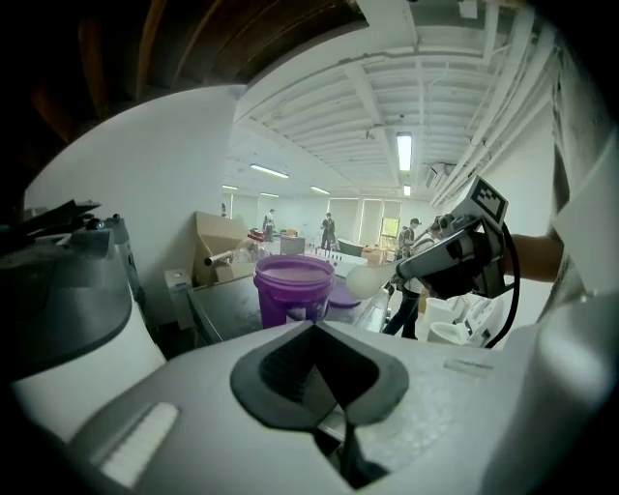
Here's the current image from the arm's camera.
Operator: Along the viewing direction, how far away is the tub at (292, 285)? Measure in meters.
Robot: 0.224 meters.
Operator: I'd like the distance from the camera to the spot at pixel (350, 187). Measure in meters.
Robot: 4.512 meters.
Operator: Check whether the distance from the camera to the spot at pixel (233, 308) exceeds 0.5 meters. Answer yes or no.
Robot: No.
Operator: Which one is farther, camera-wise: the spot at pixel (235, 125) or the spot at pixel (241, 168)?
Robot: The spot at pixel (241, 168).
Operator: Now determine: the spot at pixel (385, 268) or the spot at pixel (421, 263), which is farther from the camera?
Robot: The spot at pixel (385, 268).
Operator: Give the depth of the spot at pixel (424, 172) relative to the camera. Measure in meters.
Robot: 2.525 meters.
